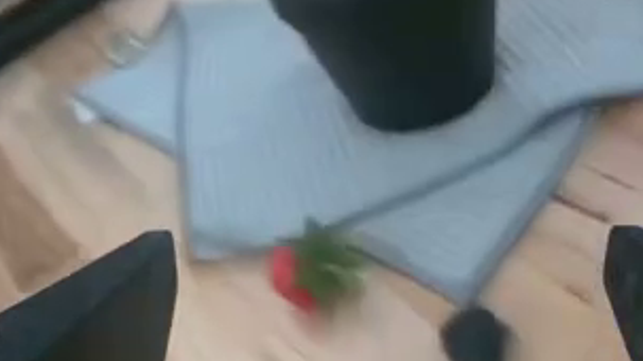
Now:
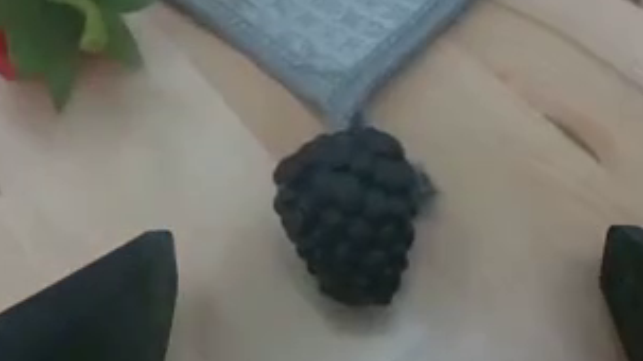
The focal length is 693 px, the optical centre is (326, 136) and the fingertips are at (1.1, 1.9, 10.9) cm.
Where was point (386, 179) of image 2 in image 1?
[486, 327]
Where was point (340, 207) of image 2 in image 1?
[470, 344]
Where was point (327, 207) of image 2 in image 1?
[464, 345]
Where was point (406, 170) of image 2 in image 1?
[497, 324]
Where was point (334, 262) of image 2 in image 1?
out of view
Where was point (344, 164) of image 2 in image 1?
[468, 325]
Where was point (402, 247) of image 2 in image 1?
[499, 356]
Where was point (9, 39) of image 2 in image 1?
[311, 292]
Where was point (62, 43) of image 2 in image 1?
[330, 290]
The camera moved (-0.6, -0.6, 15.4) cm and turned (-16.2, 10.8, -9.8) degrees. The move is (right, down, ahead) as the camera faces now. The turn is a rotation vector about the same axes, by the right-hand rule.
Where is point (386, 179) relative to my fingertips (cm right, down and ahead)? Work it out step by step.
Match in image 1: (486, 327)
Lens distortion: small
Without the rotation = (486, 327) rotated by (16.2, -10.8, 9.8) degrees = (333, 137)
Parallax in x = 333 − 386 = -53 px
Pixels from centre = 333 − 326 = 7 px
Depth = (focal length × move right − pixels from centre × move ahead) / parallax = (693 × (-0.6) − 7 × 15.4) / (-53) = (-415.8 − 107.8) / (-53) = -523.6 / (-53) = 9.9 cm
Right of the camera = (x − centre x) × depth / focal length = (386 − 326) × 9.9 / 693 = 0.9 cm
Down from the camera = (y − centre y) × depth / focal length = (179 − 136) × 9.9 / 693 = 0.6 cm
From the fingertips = (right, down, depth) − fingertips = (0.9, 0.6, 9.9) − (1.1, 1.9, 10.9) = (-0.2, -1.3, -1.0) cm
Between the fingers? maybe
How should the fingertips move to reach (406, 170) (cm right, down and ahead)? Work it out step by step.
Match in image 1: (497, 324)
Lens distortion: small
Without the rotation = (497, 324) rotated by (16.2, -10.8, 9.8) degrees = (343, 136)
Parallax in x = 343 − 406 = -63 px
Pixels from centre = 343 − 326 = 17 px
Depth = (focal length × move right − pixels from centre × move ahead) / parallax = (693 × (-0.6) − 17 × 15.4) / (-63) = (-415.8 − 261.8) / (-63) = -677.6 / (-63) = 10.8 cm
Right of the camera = (x − centre x) × depth / focal length = (406 − 326) × 10.8 / 693 = 1.2 cm
Down from the camera = (y − centre y) × depth / focal length = (170 − 136) × 10.8 / 693 = 0.5 cm
From the fingertips = (right, down, depth) − fingertips = (1.2, 0.5, 10.8) − (1.1, 1.9, 10.9) = (0.1, -1.4, -0.1) cm
Between the fingers? maybe
